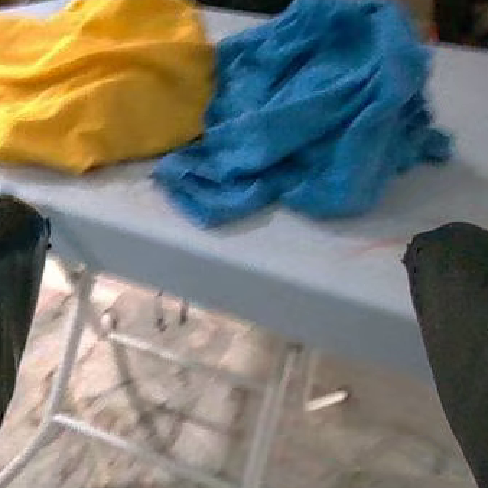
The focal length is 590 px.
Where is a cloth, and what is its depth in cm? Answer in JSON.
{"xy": [316, 114], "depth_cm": 33.9}
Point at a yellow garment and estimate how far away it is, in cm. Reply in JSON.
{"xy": [85, 88], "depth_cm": 38.3}
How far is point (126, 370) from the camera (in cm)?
122.0
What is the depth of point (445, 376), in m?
0.089
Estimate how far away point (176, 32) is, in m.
0.429
